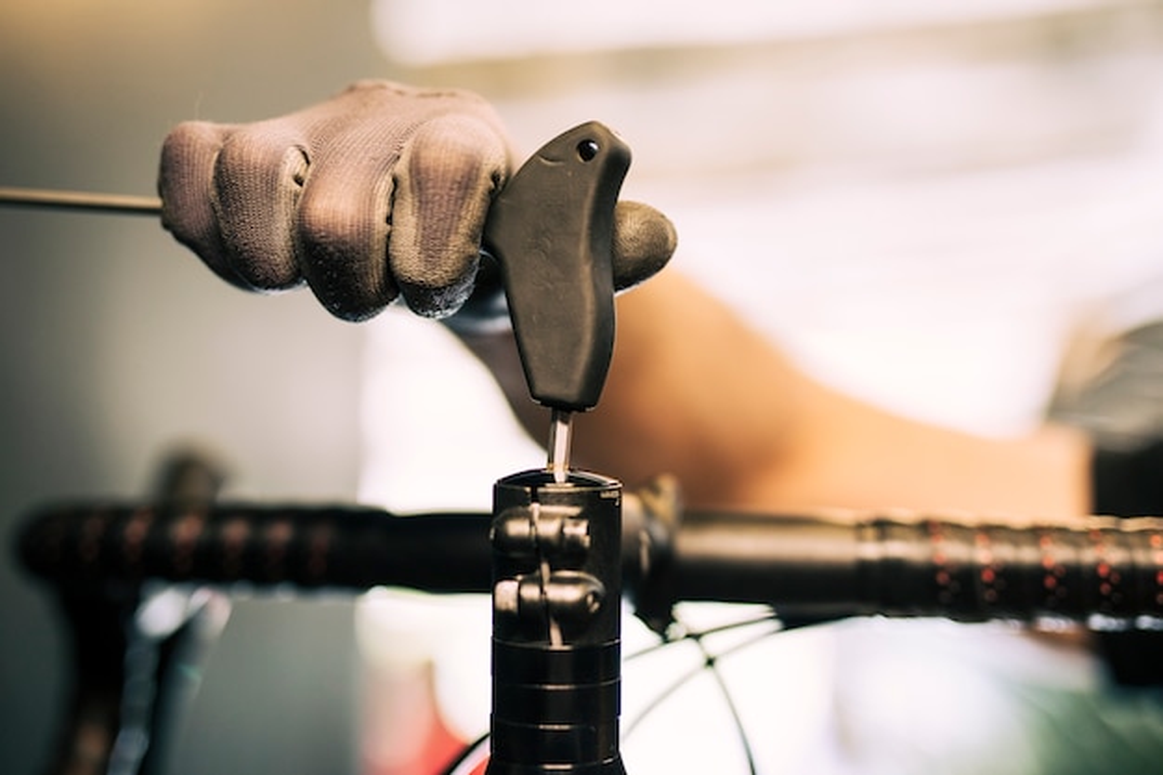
From where this photo was taken, how far away is the work glove near (363, 201) in inches? Spell it out.
Sixteen inches
